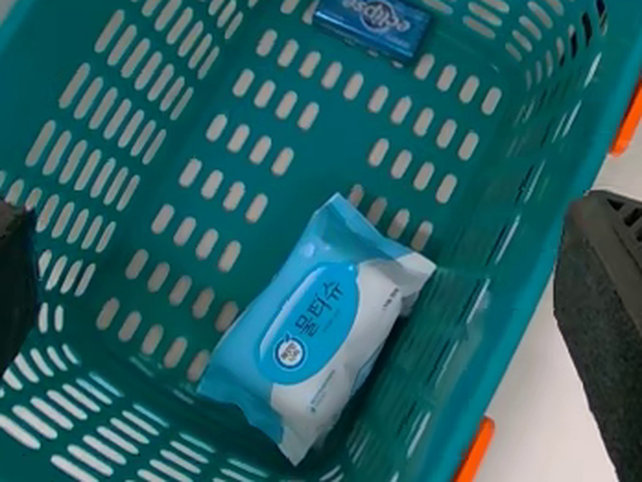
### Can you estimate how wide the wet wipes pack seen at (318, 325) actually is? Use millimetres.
82

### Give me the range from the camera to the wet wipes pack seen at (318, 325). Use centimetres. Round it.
43

